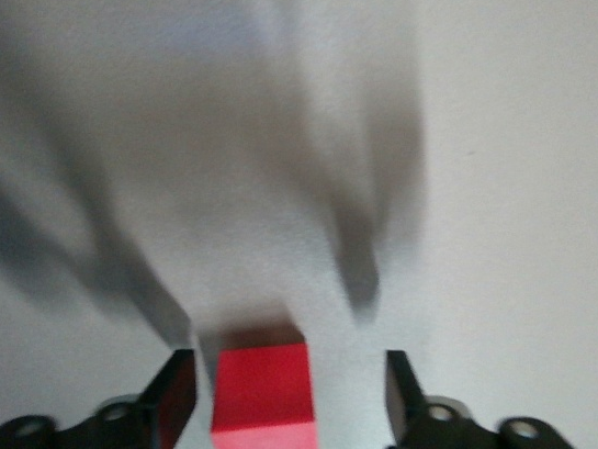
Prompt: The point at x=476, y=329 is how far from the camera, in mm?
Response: 177mm

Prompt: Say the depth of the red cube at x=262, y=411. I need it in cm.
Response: 14.2cm

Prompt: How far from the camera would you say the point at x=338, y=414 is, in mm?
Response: 198mm

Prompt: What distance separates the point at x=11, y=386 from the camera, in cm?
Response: 16.8cm

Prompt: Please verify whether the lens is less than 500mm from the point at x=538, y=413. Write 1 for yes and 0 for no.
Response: 1

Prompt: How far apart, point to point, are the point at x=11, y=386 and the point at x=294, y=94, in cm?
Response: 15.5cm

